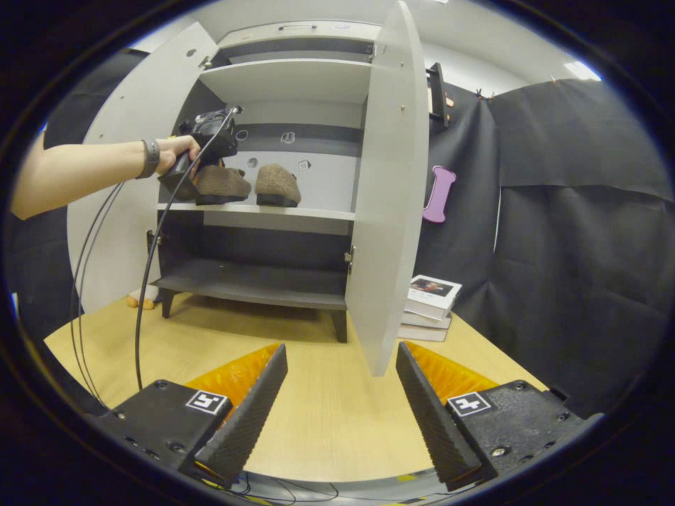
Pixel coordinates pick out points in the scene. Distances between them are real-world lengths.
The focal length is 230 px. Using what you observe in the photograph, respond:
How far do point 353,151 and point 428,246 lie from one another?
595 mm

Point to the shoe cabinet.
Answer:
[285, 62]

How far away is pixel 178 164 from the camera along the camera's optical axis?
0.778ft

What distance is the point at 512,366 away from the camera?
1.166 ft

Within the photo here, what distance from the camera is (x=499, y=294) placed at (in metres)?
0.922

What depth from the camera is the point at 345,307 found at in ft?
1.453

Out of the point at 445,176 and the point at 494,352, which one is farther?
the point at 445,176

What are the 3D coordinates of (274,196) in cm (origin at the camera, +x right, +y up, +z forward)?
(-11.3, 11.6, 38.5)

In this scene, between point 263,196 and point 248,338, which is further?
point 248,338

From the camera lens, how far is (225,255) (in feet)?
2.279

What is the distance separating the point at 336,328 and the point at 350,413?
0.762ft

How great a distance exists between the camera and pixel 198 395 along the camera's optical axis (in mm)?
63

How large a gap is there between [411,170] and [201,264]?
625 mm

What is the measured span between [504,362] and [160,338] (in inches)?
32.50

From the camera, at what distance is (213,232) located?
0.676m

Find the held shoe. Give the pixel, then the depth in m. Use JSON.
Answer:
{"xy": [220, 185], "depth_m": 0.364}

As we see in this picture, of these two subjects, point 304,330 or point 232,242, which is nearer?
point 304,330

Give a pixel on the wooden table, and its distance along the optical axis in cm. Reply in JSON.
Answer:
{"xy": [326, 415], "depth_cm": 25.6}

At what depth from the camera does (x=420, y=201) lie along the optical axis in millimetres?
181

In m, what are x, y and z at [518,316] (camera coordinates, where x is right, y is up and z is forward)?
(0.887, -0.347, 0.803)
